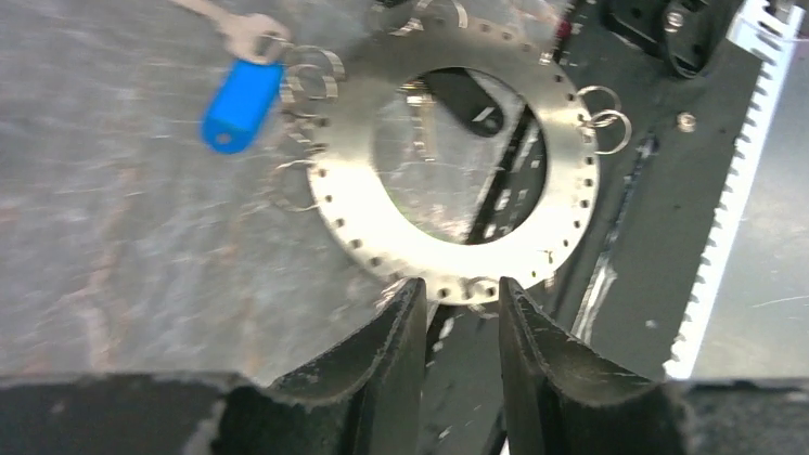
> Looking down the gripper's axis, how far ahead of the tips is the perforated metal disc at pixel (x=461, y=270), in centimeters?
4.3 cm
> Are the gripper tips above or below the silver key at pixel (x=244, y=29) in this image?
below
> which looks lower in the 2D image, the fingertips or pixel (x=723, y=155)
the fingertips
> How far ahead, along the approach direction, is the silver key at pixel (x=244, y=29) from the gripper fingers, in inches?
4.8 in
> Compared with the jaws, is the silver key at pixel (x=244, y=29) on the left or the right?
left
